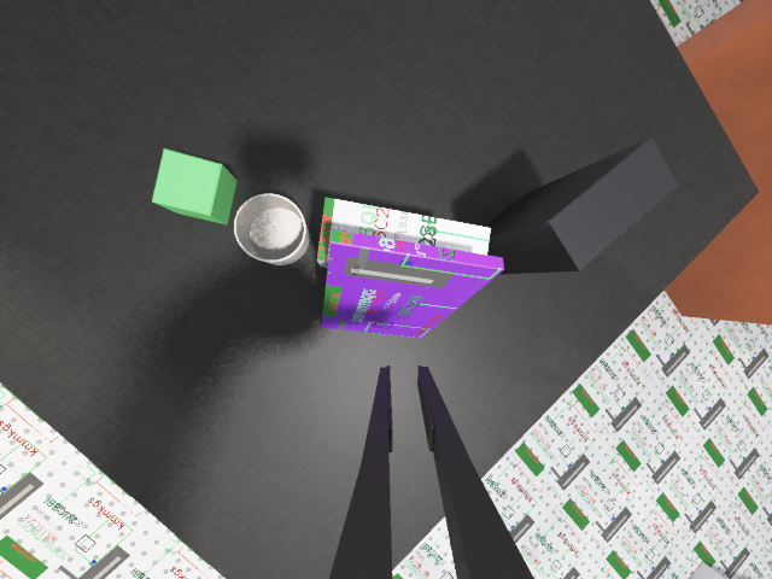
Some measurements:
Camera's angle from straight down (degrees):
11°
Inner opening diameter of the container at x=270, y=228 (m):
0.042 m
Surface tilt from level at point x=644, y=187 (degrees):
0°
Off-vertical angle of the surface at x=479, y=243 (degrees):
90°
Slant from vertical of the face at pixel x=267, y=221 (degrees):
90°
